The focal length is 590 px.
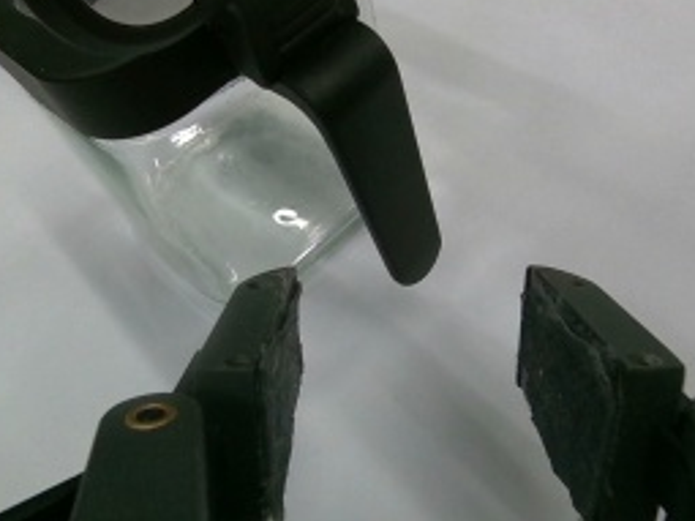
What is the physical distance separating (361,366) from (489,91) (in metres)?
0.104

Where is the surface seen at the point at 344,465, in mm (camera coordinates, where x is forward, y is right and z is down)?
(135, 0, 47)

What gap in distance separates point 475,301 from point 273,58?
83 mm

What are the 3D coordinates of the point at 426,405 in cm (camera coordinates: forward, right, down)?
(13.9, 1.9, 3.4)

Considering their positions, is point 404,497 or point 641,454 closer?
point 641,454

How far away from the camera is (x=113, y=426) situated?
65 millimetres

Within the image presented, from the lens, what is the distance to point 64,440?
0.154 m

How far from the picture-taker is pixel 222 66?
107 millimetres

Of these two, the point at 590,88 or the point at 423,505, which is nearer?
the point at 423,505

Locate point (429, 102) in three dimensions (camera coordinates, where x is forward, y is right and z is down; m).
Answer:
(0.198, 0.027, -0.052)

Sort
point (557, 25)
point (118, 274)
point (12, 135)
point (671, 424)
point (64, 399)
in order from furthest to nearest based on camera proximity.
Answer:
point (12, 135)
point (557, 25)
point (118, 274)
point (64, 399)
point (671, 424)

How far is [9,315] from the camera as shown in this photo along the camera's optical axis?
183 mm

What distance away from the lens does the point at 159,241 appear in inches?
7.38

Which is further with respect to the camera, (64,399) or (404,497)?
(64,399)

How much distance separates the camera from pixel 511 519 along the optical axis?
4.74 inches

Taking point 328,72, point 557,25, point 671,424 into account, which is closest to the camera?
point 671,424

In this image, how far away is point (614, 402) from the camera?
0.068m

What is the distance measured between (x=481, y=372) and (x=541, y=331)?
56mm

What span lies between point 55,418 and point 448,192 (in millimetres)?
125

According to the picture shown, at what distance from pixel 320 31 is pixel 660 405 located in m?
0.076

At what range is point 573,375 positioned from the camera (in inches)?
3.04

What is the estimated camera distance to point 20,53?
0.108 m

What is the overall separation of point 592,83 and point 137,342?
0.523ft
